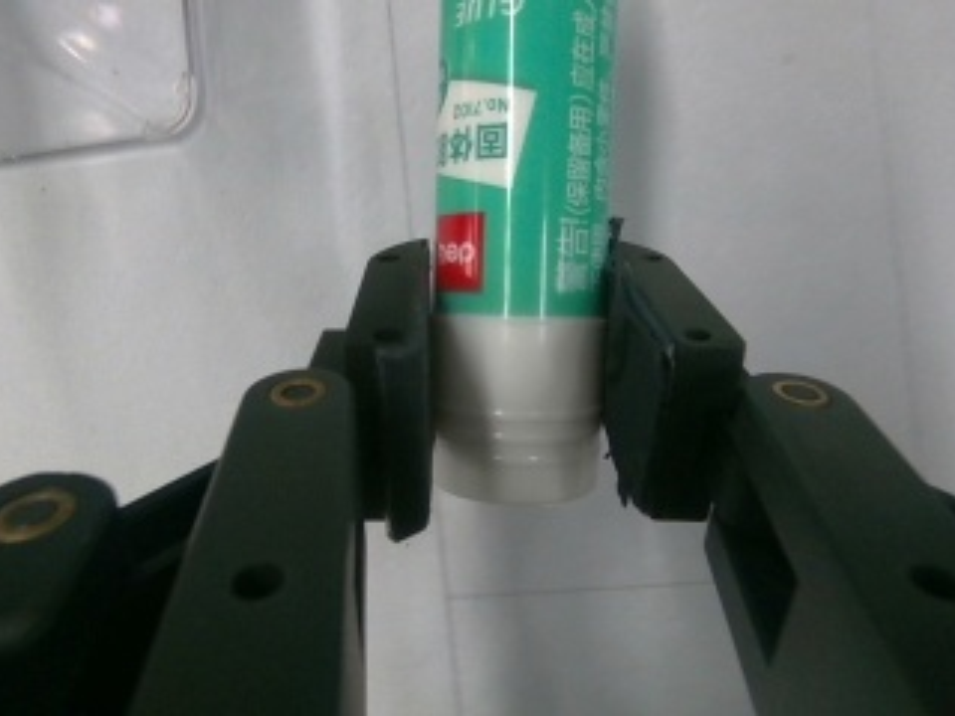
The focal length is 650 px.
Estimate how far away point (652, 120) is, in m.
0.126
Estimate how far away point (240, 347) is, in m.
0.137
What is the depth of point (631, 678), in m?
0.127
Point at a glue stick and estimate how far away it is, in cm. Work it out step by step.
Pixel: (526, 49)
Edge pixels: (435, 246), (602, 253)
Size in the image = sqrt((602 - 435)**2 + (253 - 246)**2) = 167 px
Real size ~ 2.1 cm
Depth = focal length * real size / size in the image = 650 * 2.1 / 167 = 8.2 cm
